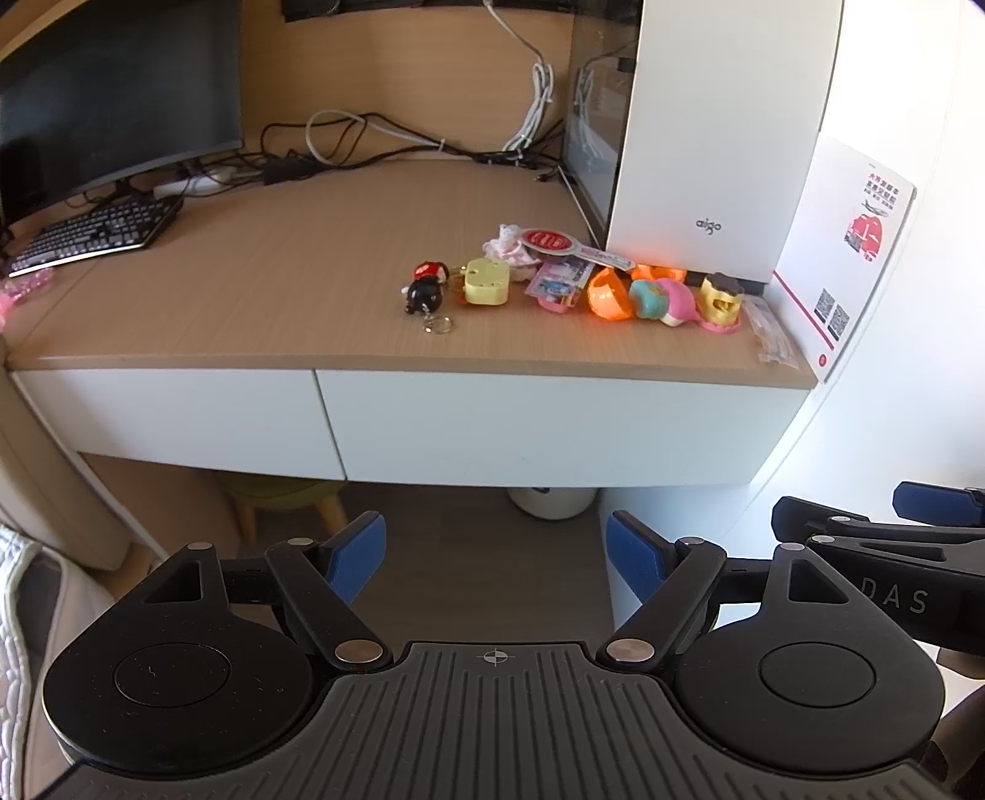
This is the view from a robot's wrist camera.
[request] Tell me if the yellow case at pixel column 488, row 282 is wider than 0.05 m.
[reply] No.
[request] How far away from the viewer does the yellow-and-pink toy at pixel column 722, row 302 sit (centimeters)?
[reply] The estimated depth of the yellow-and-pink toy at pixel column 722, row 302 from the camera is 40.3 cm.
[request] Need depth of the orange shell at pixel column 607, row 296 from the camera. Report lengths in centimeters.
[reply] The depth of the orange shell at pixel column 607, row 296 is 38.6 cm.
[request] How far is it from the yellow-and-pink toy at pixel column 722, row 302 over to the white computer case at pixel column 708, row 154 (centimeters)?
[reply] Between the yellow-and-pink toy at pixel column 722, row 302 and the white computer case at pixel column 708, row 154, the distance is 14.4 cm.
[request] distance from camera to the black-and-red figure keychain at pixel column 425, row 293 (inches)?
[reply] The distance between the lens and the black-and-red figure keychain at pixel column 425, row 293 is 15.3 in.
